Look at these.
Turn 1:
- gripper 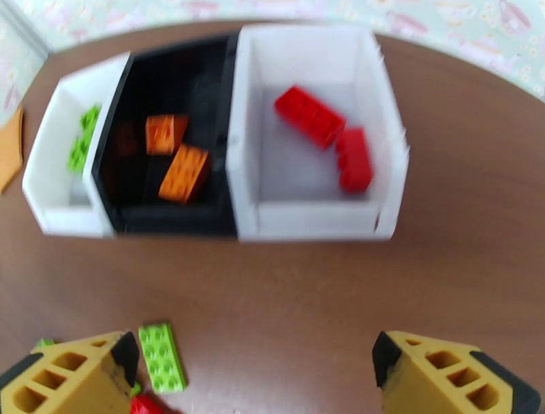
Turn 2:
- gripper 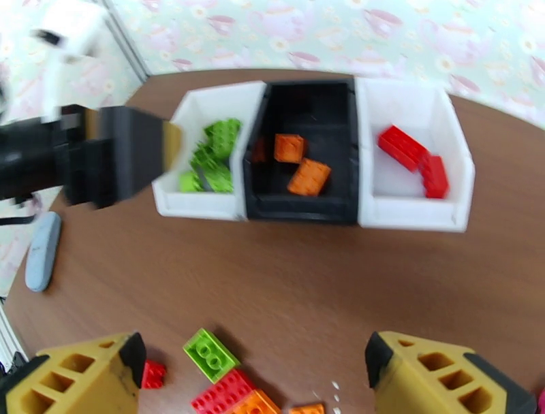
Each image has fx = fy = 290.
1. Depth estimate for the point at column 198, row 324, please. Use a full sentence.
The camera is 0.290 metres from the point at column 198, row 324.
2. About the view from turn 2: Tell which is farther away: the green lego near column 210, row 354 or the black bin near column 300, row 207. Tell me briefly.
It's the black bin.
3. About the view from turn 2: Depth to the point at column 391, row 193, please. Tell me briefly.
Estimated at 0.307 metres.
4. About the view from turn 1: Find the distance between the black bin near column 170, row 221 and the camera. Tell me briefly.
Roughly 0.222 metres from the viewpoint.
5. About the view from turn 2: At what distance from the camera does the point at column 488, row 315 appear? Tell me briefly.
Approximately 0.205 metres.
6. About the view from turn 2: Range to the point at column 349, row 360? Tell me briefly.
Estimated at 0.233 metres.
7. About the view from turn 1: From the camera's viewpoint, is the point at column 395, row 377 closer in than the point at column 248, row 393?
Yes.
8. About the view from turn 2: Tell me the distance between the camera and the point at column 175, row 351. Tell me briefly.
It's 0.279 metres away.
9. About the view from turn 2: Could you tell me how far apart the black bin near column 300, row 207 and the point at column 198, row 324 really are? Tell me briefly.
They're about 0.168 metres apart.
